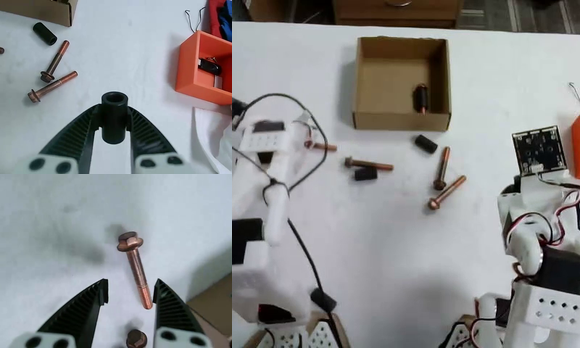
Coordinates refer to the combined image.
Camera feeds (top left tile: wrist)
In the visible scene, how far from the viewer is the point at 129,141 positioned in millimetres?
248

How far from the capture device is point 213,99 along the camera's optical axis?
0.29m

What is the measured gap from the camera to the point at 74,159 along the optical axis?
7.8 centimetres

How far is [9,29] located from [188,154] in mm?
345

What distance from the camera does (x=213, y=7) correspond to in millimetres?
356

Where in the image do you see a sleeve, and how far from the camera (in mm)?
(114, 117), 130 mm

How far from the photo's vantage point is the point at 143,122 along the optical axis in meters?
0.12

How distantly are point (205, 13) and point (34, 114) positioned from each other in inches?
15.44

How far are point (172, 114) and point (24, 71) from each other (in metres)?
0.24

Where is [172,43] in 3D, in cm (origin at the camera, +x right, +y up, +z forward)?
(10.3, 8.6, 32.0)

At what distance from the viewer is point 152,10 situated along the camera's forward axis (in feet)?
1.08

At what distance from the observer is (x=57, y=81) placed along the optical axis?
0.786ft

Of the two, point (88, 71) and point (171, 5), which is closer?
point (88, 71)

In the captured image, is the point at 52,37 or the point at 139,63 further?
the point at 139,63

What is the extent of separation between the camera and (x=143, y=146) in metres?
0.09

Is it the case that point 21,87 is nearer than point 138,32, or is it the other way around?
point 21,87

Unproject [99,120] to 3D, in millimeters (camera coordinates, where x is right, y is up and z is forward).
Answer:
(-17, -27, 133)

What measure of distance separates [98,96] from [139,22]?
16.6 cm
